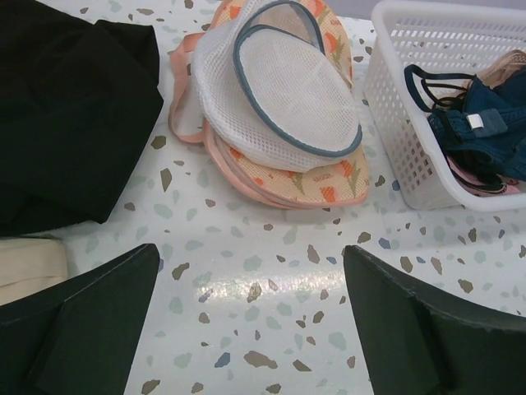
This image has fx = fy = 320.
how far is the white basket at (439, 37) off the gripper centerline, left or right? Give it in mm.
Around 237 millimetres to the right.
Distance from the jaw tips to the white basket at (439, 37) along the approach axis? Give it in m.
Approx. 0.357 metres.
